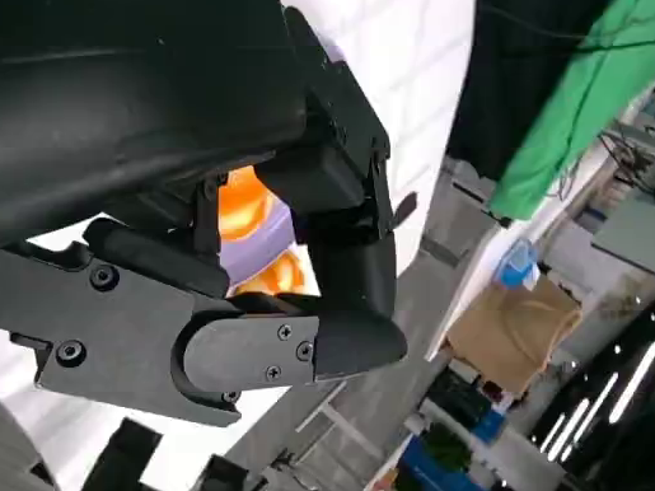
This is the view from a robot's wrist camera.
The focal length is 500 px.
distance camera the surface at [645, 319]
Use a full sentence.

In this image, the depth of the surface at [645, 319] is roughly 5.03 meters.

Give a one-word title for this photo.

Gripper

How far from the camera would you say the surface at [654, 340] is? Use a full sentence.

Measured from the camera, the surface at [654, 340] is 4.77 meters away.

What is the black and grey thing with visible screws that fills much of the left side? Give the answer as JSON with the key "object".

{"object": "robot gripper"}

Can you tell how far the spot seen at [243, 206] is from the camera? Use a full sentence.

The camera is separated from the spot seen at [243, 206] by 0.33 meters.

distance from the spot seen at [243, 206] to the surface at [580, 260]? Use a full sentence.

The estimated distance from the surface at [580, 260] to the spot seen at [243, 206] is 5.77 meters.

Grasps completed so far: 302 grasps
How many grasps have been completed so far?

So far, 302 grasps have been completed.

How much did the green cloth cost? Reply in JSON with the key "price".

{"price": "can't tell from the photo"}

